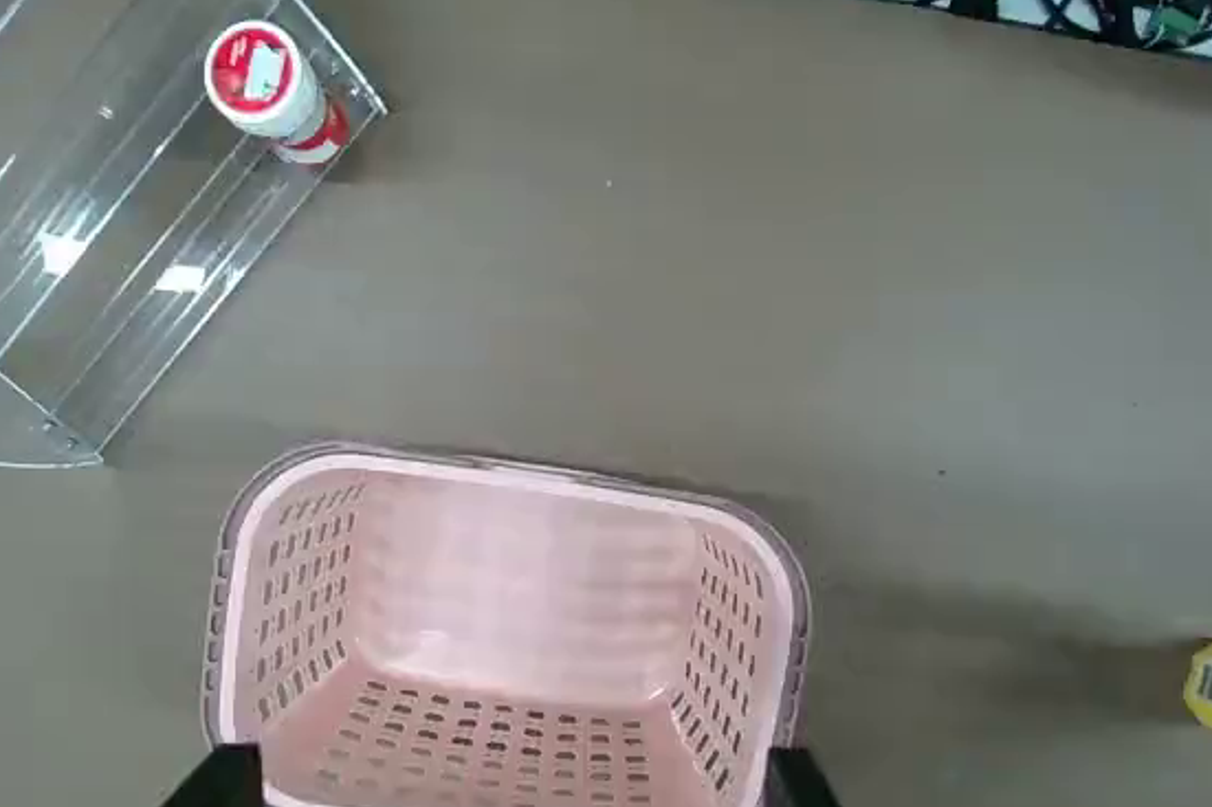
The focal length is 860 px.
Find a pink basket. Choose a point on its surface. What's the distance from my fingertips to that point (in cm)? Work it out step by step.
Where the fingertips would meet: pixel (519, 759), depth ≈ 15.6 cm
Pink basket: pixel (485, 651), depth ≈ 60.4 cm
Ahead = object depth - fingertip depth = 60.4 - 15.6 = 44.8 cm
Right of the fingertips ≈ -4.8 cm
Down from the fingertips ≈ 6.9 cm
Distance = sqrt(ahead^2 + right^2 + down^2) = sqrt(44.8^2 + (-4.8)^2 + 6.9^2) = 45.6 cm
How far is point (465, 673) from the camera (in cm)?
60.5
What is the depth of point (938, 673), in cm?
61.0
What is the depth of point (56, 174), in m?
0.57
